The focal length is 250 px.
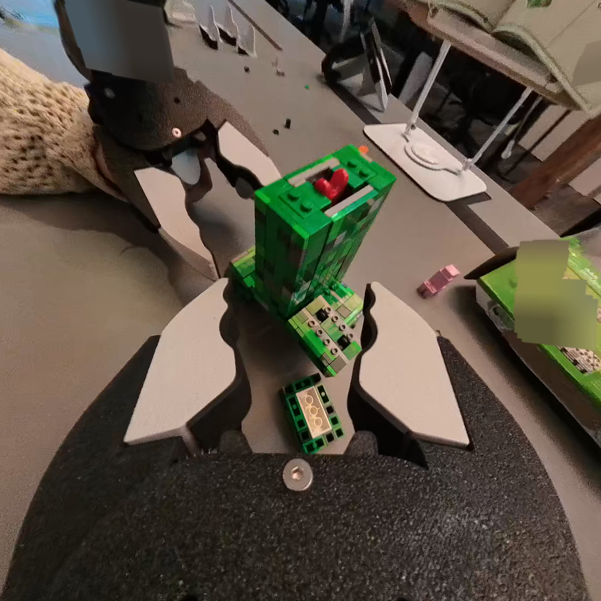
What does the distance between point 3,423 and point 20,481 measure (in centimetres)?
3.8

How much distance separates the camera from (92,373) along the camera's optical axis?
0.594 feet

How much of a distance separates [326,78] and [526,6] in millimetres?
380

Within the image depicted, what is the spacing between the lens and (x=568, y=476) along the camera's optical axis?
221 mm

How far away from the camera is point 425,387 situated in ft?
0.234

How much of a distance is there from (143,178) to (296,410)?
0.654 ft

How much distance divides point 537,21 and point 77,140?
0.498 m

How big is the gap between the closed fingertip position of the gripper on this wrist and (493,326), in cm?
27.7

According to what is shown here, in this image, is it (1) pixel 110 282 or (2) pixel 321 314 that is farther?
(1) pixel 110 282

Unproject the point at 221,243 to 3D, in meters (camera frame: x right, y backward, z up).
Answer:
(-0.084, -0.268, 0.060)

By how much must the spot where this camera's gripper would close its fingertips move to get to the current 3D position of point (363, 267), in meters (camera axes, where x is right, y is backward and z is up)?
(0.075, -0.156, 0.029)

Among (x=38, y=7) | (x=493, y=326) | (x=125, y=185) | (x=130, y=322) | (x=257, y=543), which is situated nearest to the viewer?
(x=257, y=543)

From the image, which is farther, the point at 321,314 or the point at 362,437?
the point at 321,314

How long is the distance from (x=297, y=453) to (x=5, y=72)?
14.96 inches

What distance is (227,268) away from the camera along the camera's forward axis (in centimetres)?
24.4

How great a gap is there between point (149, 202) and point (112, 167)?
0.030 meters

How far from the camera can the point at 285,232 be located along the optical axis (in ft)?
0.362

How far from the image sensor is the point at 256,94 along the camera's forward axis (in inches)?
18.39

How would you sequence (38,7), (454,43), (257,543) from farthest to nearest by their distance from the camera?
1. (38,7)
2. (454,43)
3. (257,543)

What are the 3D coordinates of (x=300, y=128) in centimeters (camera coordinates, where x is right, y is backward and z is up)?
(0.0, -43.8, 29.9)

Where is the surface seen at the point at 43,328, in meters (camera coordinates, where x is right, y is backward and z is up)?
(-0.191, -0.188, -0.021)

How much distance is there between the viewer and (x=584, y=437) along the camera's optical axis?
9.70 inches

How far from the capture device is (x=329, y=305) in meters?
0.186

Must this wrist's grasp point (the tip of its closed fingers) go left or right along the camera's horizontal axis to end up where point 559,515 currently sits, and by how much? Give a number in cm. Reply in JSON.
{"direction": "right", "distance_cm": 4.9}

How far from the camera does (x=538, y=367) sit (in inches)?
9.74

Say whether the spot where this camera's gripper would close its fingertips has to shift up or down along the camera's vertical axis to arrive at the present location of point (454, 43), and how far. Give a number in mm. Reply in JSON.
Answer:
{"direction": "up", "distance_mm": 364}

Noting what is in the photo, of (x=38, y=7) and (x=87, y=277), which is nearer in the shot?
(x=87, y=277)
